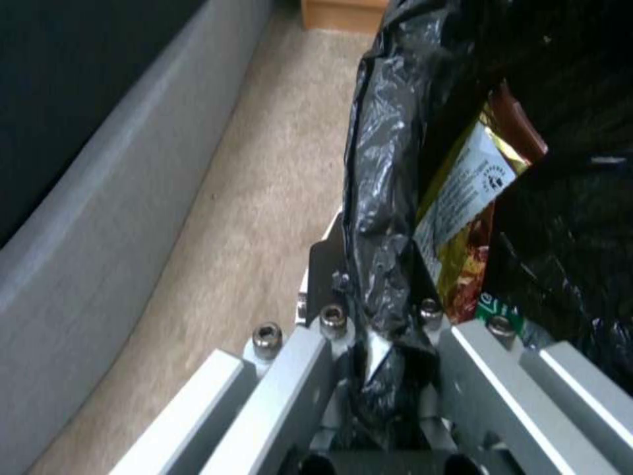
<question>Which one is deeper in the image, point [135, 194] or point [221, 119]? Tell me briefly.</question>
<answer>Farther: point [221, 119]</answer>
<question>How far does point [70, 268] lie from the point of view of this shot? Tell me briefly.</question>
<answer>I'd say 14.3 inches.</answer>
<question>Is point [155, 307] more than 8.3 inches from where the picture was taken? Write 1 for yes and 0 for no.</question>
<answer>1</answer>
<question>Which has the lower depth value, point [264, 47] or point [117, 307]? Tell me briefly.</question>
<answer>Point [117, 307] is in front.</answer>
